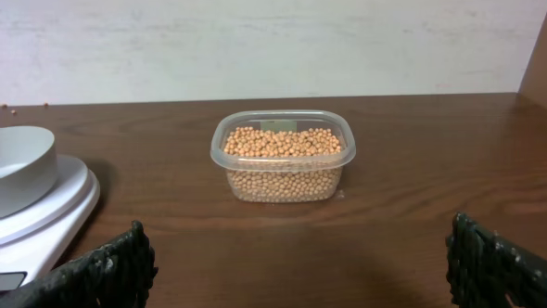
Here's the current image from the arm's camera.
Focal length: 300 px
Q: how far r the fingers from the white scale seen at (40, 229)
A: approx 0.313 m
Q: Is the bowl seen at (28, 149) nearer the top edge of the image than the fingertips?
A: yes
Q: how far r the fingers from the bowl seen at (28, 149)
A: approx 0.379 m
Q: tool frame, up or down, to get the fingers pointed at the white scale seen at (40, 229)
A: down
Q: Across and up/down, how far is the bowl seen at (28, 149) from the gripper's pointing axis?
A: 0.297 m left and 0.071 m down
